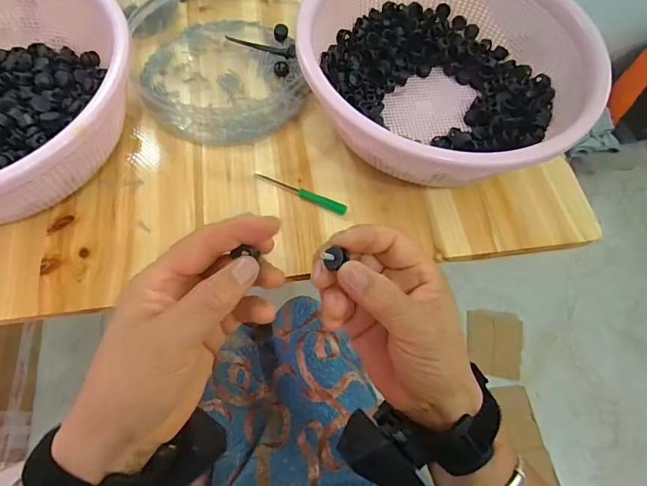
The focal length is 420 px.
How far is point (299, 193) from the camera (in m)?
0.413
